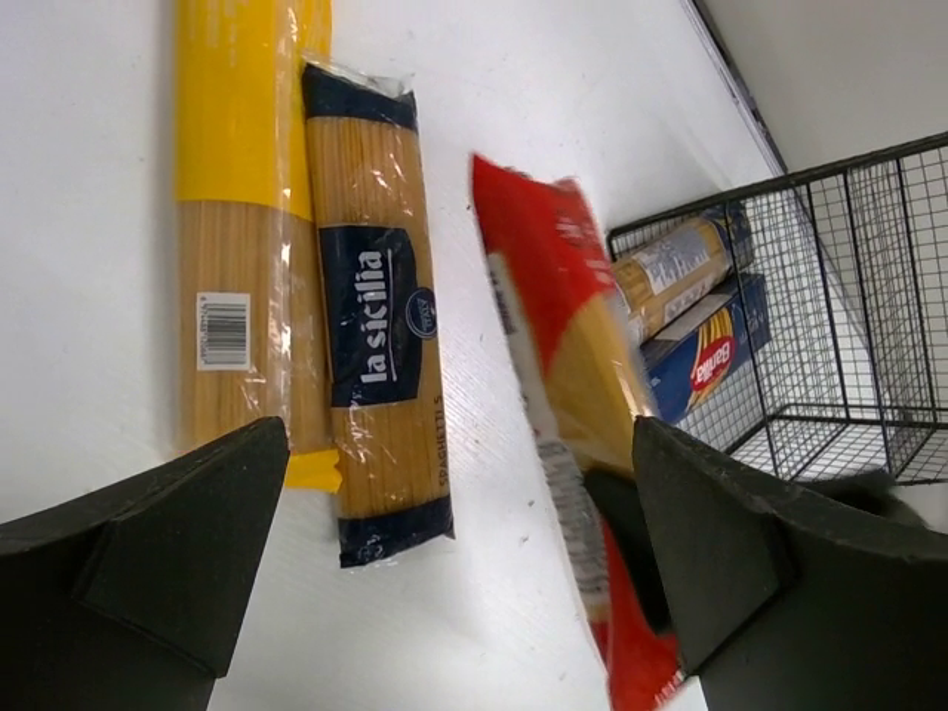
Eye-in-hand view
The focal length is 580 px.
Someone who gets it wrong says the red logo near (716, 356) is on which side of the gripper in the camera view, right or left?
Answer: left
On which side of the red logo near (716, 356), left or right as the camera sees it, should a brace go so it doesn't tip when the gripper pulls it sideways?
Answer: left
